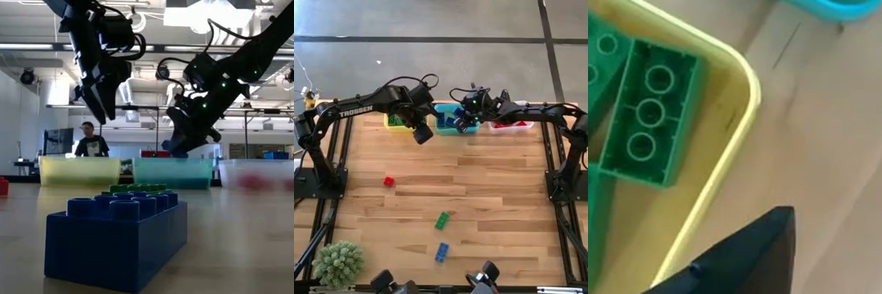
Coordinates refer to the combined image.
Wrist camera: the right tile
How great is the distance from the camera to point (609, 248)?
26.3 centimetres

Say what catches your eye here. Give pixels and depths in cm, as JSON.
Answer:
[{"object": "yellow bin", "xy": [729, 102], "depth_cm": 24.8}]

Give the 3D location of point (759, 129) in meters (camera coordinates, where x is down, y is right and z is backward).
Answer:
(-0.009, 0.013, -0.246)

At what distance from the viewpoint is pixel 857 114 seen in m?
0.236

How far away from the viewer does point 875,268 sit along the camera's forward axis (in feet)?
0.773

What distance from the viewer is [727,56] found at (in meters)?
0.204

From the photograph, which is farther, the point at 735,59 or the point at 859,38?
the point at 859,38

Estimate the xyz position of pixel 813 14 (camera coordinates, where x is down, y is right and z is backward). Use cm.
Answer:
(-6.7, 3.9, -23.6)

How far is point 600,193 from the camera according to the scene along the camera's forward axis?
246 mm

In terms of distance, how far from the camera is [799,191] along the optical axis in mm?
243

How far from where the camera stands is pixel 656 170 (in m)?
0.238

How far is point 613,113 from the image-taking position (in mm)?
235

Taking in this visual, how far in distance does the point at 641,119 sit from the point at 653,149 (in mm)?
15

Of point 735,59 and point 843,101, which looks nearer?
point 735,59

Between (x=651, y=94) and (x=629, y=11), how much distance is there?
4.0 centimetres

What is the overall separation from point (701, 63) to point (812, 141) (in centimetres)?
6.5

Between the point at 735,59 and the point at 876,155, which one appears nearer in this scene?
the point at 735,59
